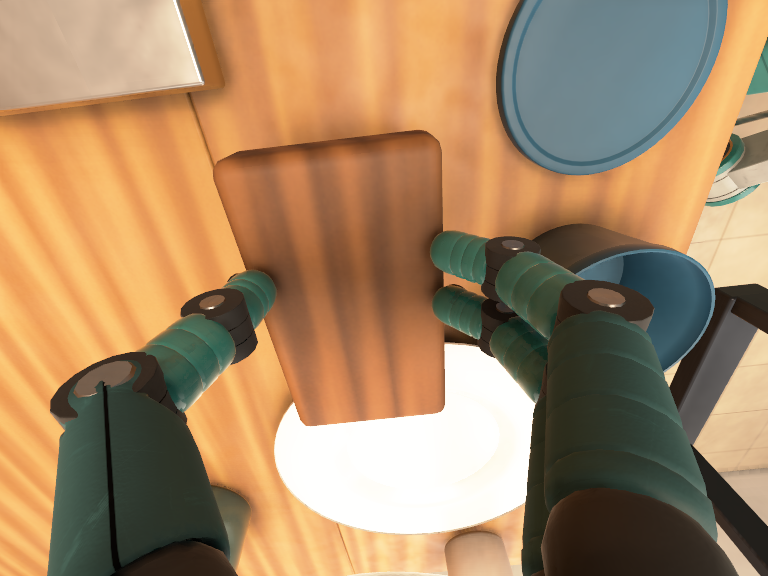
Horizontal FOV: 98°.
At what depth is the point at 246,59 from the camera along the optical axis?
156 mm

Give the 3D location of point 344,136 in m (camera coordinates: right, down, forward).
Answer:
(-0.021, -0.079, 0.173)

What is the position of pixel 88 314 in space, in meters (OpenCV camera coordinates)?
(-0.196, 0.018, 0.221)

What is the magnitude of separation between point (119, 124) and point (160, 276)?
0.086 m

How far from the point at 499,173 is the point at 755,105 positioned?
1400 millimetres

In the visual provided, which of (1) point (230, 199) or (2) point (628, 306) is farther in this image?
(1) point (230, 199)

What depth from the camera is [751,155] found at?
1.966 feet

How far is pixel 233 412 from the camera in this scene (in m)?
0.272

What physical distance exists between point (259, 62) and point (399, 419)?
256mm

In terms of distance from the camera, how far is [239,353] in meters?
0.105

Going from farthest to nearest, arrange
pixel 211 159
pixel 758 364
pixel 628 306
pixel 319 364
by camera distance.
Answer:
pixel 758 364, pixel 211 159, pixel 319 364, pixel 628 306

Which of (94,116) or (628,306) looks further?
(94,116)

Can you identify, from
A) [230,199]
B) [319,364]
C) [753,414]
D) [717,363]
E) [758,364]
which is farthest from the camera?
[753,414]

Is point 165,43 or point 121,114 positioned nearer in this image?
point 165,43

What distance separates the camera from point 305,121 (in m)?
0.169

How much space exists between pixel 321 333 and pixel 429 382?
0.060 metres

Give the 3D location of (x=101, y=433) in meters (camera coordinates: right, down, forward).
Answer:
(-0.051, 0.026, 0.061)

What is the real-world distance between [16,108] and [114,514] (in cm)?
18.5

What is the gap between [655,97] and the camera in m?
0.163

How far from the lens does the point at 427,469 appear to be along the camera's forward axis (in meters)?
0.311

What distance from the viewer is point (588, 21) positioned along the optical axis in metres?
0.147

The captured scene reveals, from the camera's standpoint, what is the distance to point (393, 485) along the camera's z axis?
0.321 meters

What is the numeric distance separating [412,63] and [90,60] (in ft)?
0.442
